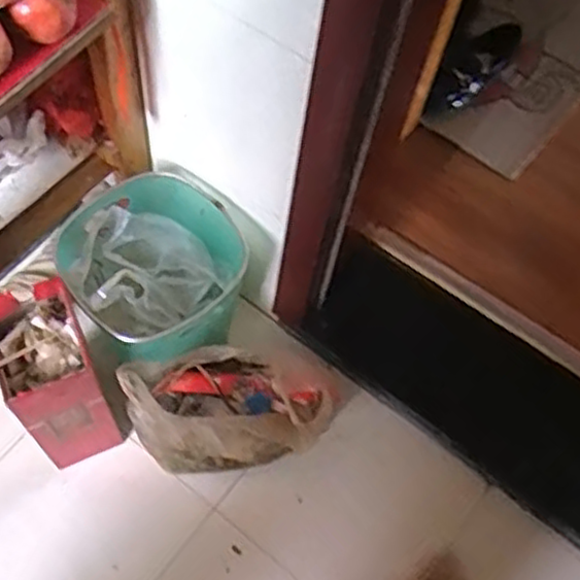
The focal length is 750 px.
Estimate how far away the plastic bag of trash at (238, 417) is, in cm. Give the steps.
Endpoints: (134, 434), (330, 393)
Real size: about 29.3 cm
Apparent size = sqrt((330 - 134)^2 + (434 - 393)^2) = 200 px
Depth = focal length * real size / apparent size = 750 * 29.3 / 200 = 109.9 cm
